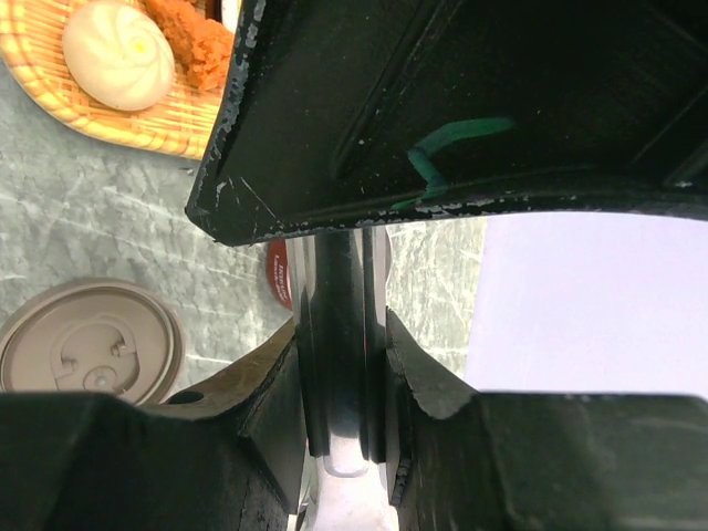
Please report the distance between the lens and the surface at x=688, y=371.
50.0 cm
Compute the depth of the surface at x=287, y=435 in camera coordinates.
9.5 cm
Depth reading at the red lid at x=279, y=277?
37.3 cm
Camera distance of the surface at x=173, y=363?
34.3 cm
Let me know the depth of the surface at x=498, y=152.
6.6 cm
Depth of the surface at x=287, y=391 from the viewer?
9.4 cm
